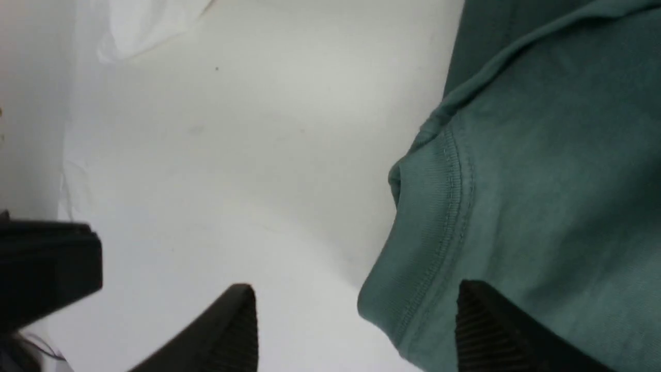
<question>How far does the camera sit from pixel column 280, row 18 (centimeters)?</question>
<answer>~32.6 cm</answer>
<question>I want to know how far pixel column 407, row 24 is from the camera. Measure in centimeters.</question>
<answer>~25.6 cm</answer>
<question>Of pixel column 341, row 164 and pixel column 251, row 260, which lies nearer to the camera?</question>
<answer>pixel column 341, row 164</answer>
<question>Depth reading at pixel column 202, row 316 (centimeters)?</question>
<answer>~9.8 cm</answer>
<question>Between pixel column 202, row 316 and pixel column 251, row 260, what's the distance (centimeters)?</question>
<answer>~25.7 cm</answer>
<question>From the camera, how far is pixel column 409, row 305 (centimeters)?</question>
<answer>~21.5 cm</answer>
